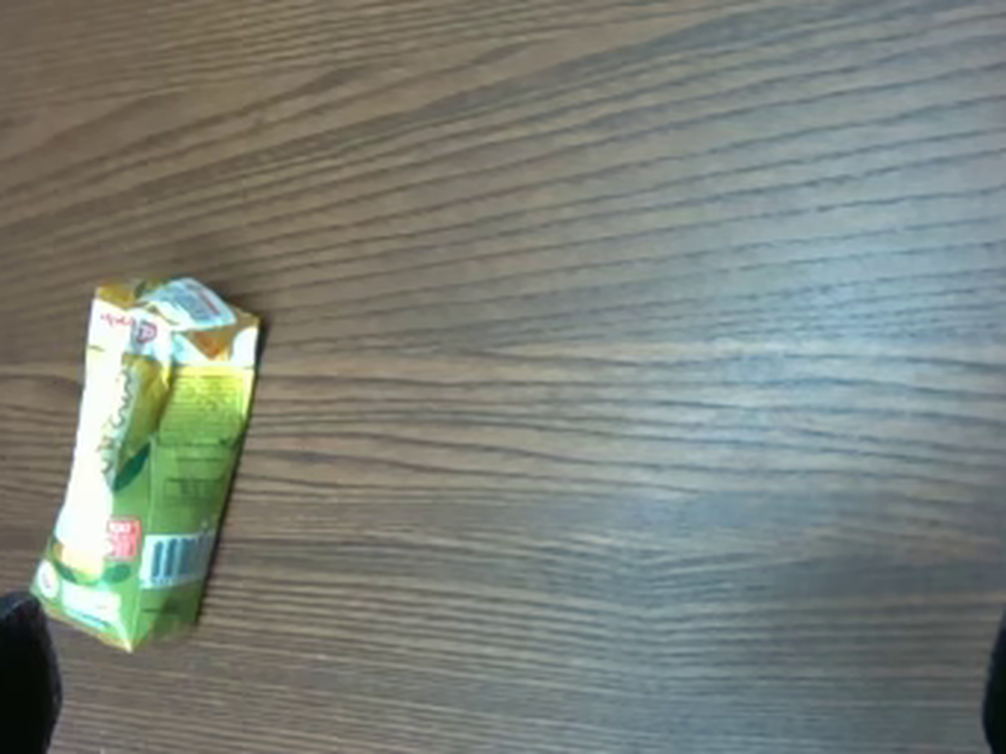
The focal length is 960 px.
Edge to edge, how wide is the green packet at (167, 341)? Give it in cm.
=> My estimate is 5.8 cm.
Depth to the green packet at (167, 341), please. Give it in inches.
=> About 14.3 in.
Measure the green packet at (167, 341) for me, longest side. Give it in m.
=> Best guess, 0.139 m.
